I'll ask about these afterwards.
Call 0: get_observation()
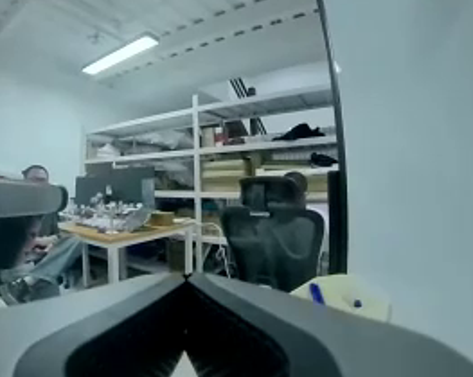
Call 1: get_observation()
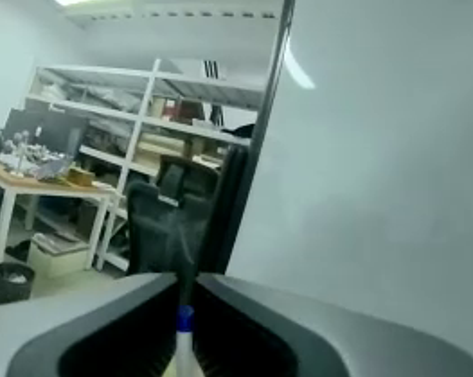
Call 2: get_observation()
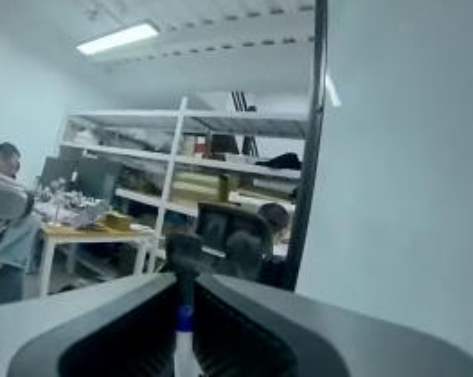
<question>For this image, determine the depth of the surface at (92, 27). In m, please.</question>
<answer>2.48m</answer>
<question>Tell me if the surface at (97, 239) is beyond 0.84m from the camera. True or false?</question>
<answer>true</answer>
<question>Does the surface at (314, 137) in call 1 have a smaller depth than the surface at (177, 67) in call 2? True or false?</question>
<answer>true</answer>
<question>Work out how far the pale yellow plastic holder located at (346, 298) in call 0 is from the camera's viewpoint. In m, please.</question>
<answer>0.37m</answer>
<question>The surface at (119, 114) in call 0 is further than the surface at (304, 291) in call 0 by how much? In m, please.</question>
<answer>3.32m</answer>
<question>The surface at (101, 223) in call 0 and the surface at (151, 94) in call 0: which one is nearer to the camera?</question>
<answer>the surface at (101, 223) in call 0</answer>
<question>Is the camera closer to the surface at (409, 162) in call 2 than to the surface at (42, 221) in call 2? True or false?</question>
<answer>true</answer>
